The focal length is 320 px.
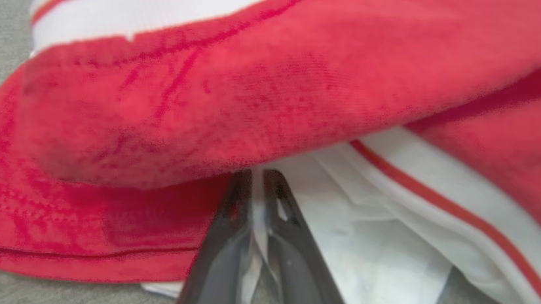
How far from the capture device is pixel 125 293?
10.5cm

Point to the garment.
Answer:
(337, 70)

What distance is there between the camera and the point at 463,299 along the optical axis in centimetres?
12.3

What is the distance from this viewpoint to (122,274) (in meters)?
0.100

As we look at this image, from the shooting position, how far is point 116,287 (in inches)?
4.17

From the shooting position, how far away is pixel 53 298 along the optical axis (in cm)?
10.1

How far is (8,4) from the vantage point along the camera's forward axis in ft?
0.693
